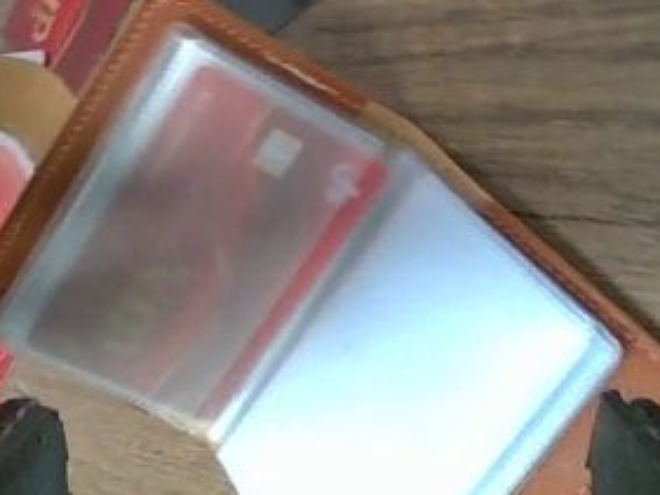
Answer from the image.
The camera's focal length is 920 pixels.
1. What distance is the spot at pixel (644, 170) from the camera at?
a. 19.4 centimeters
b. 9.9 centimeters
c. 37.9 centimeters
a
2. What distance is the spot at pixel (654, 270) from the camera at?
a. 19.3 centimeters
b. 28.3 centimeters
a
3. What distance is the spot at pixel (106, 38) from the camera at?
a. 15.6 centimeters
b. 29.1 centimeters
b
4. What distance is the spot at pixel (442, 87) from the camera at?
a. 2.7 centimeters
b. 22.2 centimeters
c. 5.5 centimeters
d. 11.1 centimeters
b
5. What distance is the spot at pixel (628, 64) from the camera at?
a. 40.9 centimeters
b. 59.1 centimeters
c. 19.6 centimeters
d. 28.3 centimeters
c
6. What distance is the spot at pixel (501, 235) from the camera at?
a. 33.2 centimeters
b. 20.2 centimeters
b
